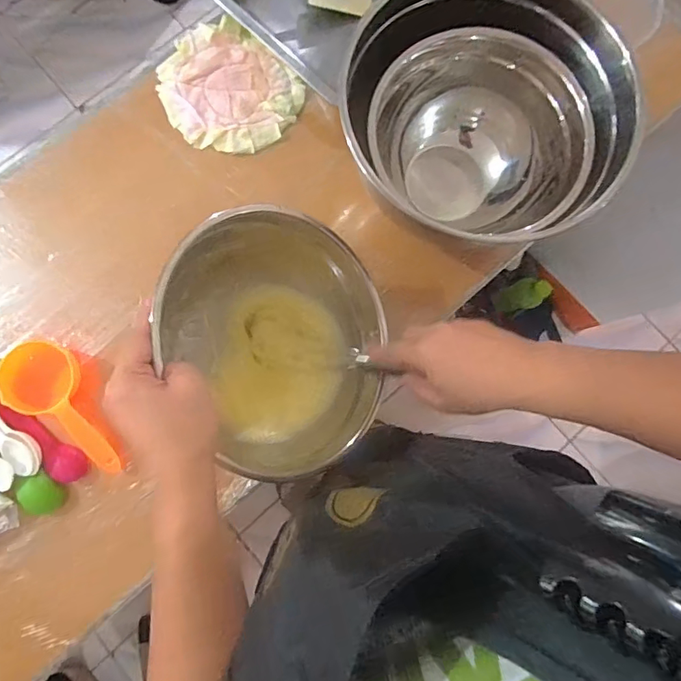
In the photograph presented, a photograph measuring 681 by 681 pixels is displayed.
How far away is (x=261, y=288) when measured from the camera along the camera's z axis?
51.9 centimetres

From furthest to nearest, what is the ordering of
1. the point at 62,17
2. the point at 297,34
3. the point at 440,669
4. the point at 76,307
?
the point at 62,17 → the point at 297,34 → the point at 76,307 → the point at 440,669

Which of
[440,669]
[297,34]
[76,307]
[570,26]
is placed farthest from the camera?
[297,34]

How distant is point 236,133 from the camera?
0.559m

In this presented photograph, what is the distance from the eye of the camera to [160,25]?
1300 mm

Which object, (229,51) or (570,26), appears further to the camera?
(229,51)

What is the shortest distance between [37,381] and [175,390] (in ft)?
0.919

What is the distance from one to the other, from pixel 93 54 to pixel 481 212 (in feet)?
4.275

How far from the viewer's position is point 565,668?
0.602ft

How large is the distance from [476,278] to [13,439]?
53.1cm

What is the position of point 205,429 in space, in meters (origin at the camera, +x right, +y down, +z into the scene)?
(-0.092, 0.060, 0.326)

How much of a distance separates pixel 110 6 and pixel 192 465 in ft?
5.036

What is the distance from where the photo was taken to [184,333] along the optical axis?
19.16 inches

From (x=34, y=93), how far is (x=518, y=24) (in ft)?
4.482

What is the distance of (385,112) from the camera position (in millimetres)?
500

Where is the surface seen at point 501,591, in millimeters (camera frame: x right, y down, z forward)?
(66, 104, 211)

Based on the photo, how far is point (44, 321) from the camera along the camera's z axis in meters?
0.526

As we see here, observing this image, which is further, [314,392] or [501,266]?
[501,266]

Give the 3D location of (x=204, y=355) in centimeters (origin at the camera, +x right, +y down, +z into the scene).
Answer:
(-14.2, 1.5, 49.6)

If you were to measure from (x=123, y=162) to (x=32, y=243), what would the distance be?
0.139m

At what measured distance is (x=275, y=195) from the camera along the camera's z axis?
1.939 feet

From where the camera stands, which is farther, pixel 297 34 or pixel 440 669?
pixel 297 34

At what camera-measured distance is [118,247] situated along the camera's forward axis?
54.9 centimetres
